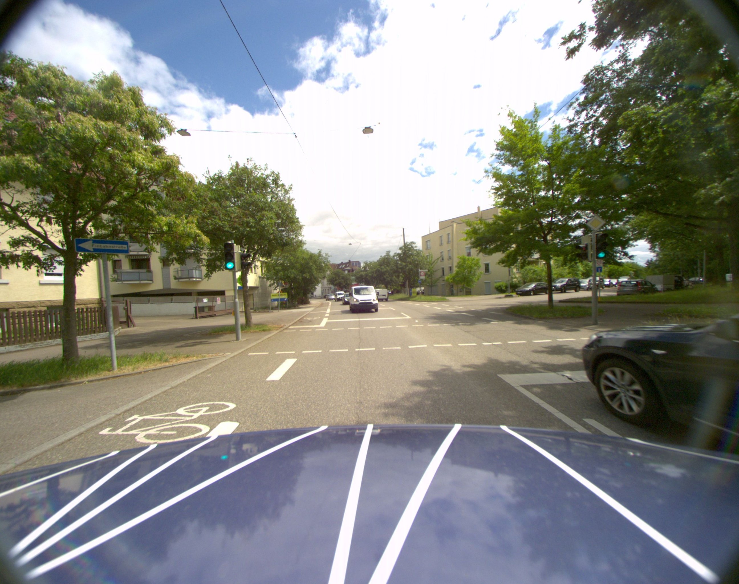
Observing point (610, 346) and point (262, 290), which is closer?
point (610, 346)

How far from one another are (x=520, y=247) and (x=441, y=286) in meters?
35.0

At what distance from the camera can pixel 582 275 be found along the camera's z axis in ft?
169

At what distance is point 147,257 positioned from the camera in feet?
20.9

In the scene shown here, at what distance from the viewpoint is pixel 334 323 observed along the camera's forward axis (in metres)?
14.0

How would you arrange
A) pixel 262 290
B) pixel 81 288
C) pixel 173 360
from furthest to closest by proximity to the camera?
pixel 262 290 > pixel 81 288 > pixel 173 360

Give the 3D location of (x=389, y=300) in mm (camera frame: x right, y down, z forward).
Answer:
(2620, 815, 37278)

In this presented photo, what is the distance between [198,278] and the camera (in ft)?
82.6

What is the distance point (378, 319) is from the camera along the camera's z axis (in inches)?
603

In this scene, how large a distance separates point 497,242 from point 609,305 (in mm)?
9598

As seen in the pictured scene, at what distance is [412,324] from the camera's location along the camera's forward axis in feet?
42.4

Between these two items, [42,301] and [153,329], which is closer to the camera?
[42,301]

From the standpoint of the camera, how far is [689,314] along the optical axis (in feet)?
31.8

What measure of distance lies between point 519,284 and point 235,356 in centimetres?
3896

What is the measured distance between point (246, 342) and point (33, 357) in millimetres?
6430

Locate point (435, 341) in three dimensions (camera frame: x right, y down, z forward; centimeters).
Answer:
(211, 152, 850)

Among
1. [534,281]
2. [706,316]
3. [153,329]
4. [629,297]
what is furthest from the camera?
[534,281]

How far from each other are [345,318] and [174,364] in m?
10.2

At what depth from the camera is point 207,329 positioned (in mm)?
14083

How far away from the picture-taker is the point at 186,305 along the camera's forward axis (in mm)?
22368

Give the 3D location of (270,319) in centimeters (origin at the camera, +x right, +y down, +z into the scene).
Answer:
(-722, 173, 1856)

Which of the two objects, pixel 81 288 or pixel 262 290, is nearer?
pixel 81 288

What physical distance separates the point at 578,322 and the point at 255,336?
13.6m
